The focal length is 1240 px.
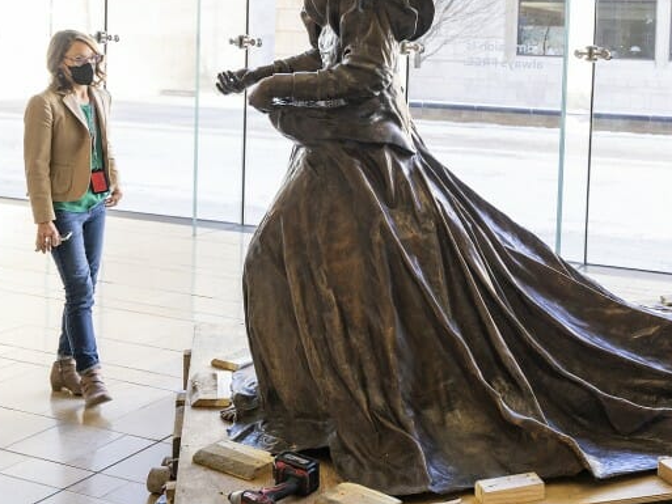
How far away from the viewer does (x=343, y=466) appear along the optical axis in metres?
3.36

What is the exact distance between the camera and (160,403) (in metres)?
5.16

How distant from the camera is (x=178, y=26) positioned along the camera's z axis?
37.2 feet

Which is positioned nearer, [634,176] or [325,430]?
[325,430]

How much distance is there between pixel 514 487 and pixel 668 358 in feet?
3.25

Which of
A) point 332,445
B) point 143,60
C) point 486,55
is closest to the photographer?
point 332,445

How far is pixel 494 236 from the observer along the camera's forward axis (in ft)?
12.9

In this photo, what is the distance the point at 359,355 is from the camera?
353 cm

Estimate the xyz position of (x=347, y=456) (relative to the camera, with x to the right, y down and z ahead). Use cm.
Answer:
(3, 56, 339)

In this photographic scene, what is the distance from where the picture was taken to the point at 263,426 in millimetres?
3692

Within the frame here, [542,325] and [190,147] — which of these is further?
[190,147]

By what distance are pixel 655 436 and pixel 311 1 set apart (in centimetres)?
171

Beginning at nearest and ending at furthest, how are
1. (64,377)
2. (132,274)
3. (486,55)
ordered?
(64,377), (132,274), (486,55)

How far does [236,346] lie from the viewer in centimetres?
465

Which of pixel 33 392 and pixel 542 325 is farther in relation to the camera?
pixel 33 392

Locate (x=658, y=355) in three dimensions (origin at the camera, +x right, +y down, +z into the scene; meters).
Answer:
(1.03, 0.33, 3.92)

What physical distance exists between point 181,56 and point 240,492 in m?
8.75

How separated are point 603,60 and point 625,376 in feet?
17.8

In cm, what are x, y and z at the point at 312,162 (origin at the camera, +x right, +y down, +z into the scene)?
(-7, -27, 374)

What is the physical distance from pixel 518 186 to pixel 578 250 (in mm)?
933

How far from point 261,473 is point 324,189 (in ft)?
2.82

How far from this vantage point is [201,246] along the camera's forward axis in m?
9.30

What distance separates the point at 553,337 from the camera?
3825 millimetres
